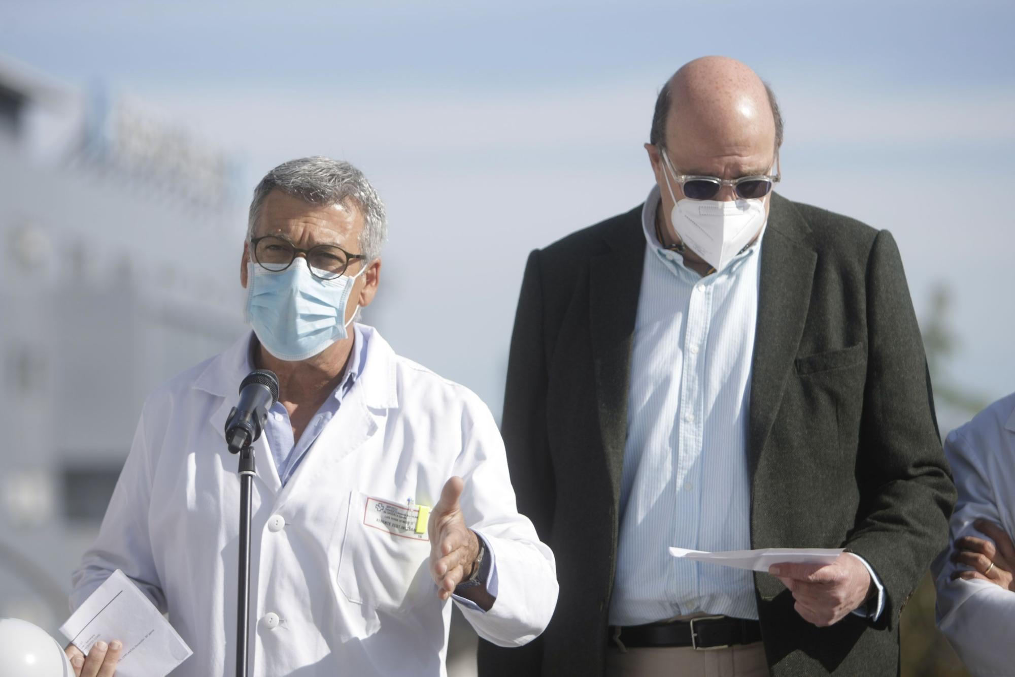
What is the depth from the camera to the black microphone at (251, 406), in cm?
555.5
